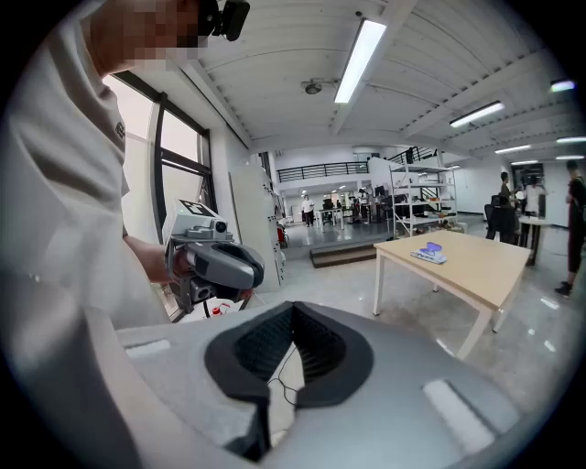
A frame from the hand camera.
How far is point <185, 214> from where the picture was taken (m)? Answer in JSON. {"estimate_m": 0.16}
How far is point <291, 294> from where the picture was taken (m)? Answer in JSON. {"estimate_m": 1.94}
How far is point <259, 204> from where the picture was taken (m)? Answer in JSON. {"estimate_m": 1.85}
